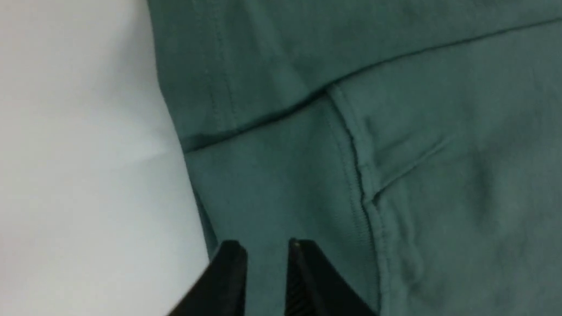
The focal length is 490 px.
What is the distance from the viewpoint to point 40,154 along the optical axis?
0.172m

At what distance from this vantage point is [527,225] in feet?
0.613

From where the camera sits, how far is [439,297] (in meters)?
0.194

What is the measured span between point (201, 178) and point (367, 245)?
6.5 cm

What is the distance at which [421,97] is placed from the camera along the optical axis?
16.8 cm

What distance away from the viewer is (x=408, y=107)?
0.555 ft

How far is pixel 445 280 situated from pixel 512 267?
0.083 ft

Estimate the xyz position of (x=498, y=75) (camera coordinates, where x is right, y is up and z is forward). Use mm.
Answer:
(72, 27, 167)

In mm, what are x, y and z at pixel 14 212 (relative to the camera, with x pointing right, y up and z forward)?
(-99, -20, 179)

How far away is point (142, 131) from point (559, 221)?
0.155m

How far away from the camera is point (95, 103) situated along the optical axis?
0.167m

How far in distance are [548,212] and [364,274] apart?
7.0 centimetres

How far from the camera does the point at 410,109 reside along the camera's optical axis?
16.9 cm

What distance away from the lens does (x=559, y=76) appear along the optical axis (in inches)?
6.65

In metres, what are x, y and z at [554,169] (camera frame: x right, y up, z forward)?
(0.097, -0.004, 0.181)

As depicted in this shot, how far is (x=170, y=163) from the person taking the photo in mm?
175

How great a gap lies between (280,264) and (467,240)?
0.070m
